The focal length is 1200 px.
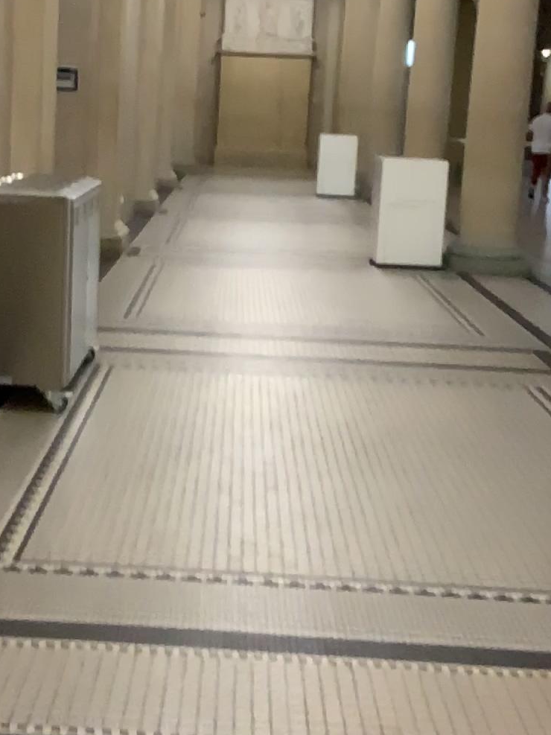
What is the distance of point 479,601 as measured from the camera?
371cm

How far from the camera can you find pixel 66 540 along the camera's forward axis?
4.00m

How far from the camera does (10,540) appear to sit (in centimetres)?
396

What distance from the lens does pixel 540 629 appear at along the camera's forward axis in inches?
140

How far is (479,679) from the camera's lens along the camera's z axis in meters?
3.22

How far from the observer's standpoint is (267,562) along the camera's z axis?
12.8ft
